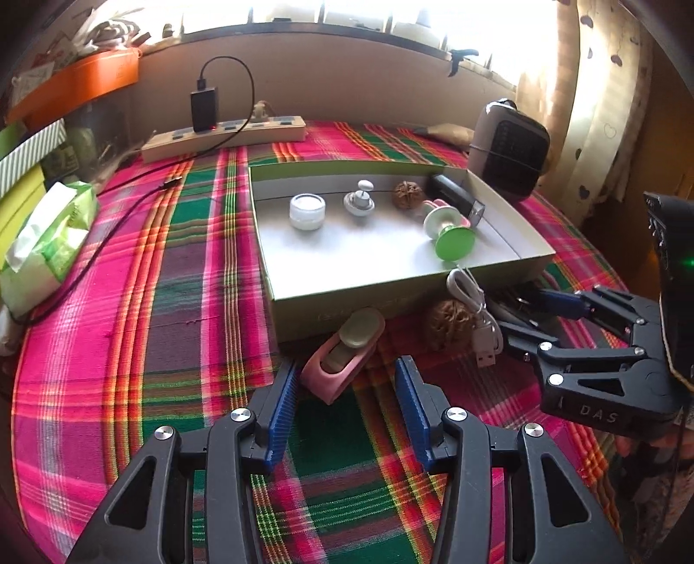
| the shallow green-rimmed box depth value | 12.4 cm |
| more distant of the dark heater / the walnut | The dark heater |
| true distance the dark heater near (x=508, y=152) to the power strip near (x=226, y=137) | 37.9 cm |
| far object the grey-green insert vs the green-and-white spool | The green-and-white spool |
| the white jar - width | 2.7 cm |
